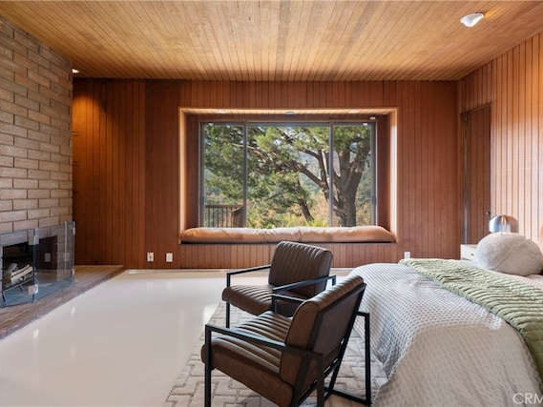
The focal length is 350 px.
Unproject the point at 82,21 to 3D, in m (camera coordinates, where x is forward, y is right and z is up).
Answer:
(3.41, -1.85, 1.79)

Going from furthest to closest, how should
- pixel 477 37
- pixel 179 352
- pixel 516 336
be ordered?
1. pixel 477 37
2. pixel 179 352
3. pixel 516 336

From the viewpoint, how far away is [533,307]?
177 centimetres

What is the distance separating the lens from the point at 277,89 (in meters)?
5.21

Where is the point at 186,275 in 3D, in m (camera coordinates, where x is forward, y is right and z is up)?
(4.94, -1.21, -1.03)

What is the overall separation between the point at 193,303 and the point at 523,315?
2982 millimetres

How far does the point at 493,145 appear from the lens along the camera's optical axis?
14.2 ft

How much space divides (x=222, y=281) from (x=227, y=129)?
2514mm

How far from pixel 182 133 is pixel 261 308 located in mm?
3566

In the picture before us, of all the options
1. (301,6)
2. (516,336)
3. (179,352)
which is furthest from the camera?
(301,6)

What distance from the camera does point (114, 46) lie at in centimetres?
398

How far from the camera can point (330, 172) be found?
5.69 m

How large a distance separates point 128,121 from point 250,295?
3670mm

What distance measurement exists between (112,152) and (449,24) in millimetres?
4614

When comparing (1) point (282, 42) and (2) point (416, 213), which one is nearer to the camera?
(1) point (282, 42)

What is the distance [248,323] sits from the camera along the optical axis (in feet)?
6.85

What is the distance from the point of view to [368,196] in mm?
5644

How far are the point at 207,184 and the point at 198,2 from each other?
9.85 ft

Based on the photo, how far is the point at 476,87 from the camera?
467 centimetres

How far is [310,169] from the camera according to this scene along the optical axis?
5.74 metres

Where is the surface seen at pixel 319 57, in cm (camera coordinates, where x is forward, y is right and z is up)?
(428, 59, 181)

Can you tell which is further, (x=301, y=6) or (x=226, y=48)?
(x=226, y=48)

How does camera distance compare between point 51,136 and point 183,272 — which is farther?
point 183,272
